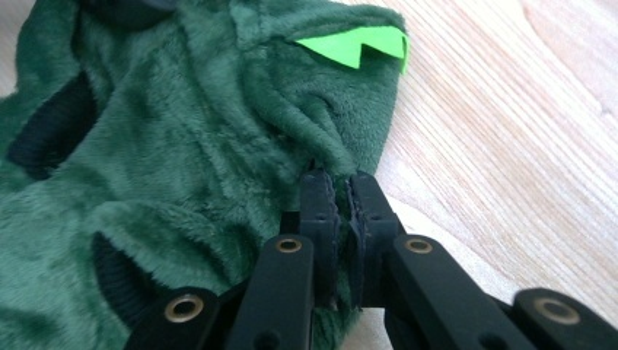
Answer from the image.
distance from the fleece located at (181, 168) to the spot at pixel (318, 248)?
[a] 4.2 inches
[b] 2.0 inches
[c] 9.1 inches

b

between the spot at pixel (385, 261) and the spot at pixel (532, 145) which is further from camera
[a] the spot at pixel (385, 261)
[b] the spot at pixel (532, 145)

b

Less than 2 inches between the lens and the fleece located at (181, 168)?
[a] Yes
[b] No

b

